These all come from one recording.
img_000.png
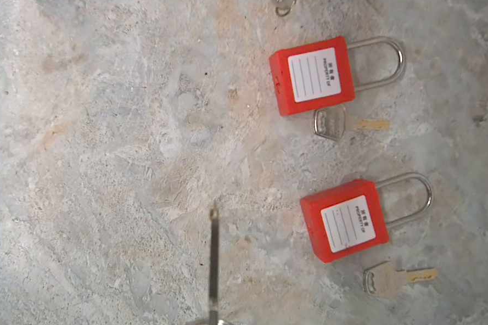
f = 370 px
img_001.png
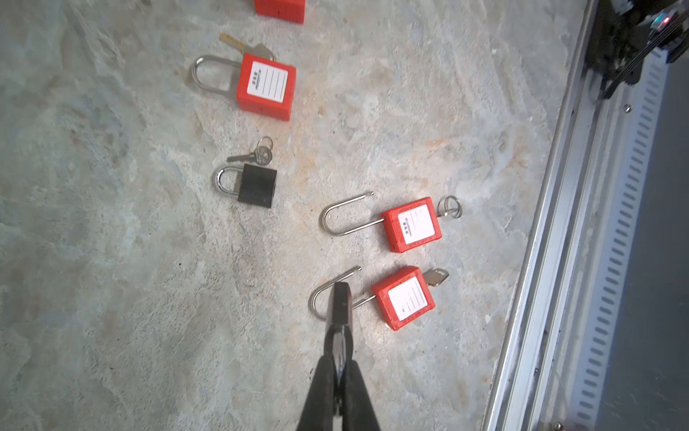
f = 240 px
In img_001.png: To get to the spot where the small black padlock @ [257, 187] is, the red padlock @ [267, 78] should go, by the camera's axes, 9 millimeters left, 87 millimeters down and 2 millimeters forward.
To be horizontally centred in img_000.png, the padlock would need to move left.
